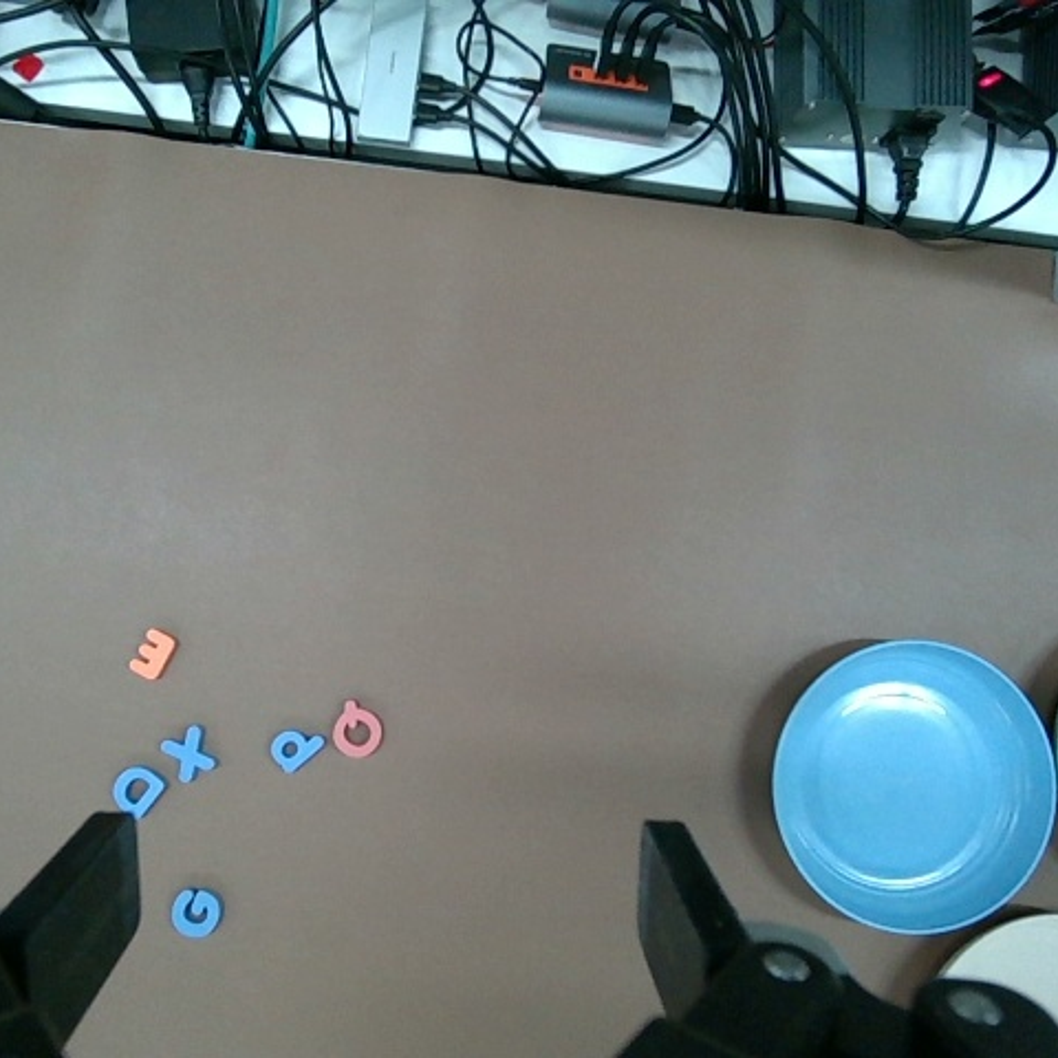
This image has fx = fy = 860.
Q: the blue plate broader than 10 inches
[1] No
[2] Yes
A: 1
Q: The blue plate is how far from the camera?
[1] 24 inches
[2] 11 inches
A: 1
